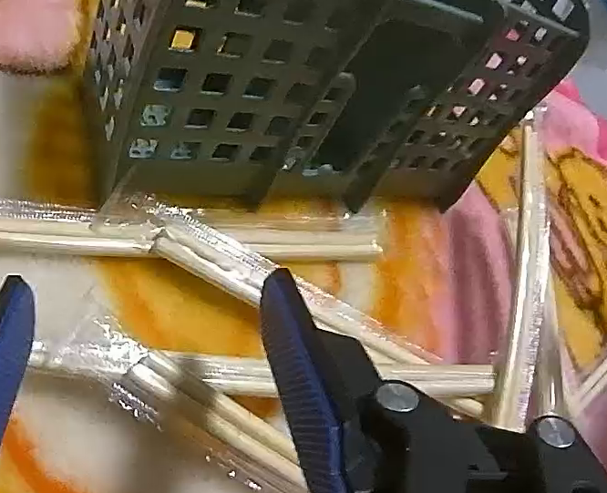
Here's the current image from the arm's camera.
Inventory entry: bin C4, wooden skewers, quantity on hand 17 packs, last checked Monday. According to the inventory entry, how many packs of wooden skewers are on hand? There are 17 packs of wooden skewers on hand.
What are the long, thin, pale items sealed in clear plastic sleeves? Wrapped disposable chopsticks
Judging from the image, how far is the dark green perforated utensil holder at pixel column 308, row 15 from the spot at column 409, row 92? Approximately 6.0 cm.
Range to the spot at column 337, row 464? Approximately 7.8 cm.
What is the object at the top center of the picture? It is a dark plastic basket-like holder with square holes in its sides.
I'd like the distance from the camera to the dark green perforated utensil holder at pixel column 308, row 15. Approximately 14.6 cm.
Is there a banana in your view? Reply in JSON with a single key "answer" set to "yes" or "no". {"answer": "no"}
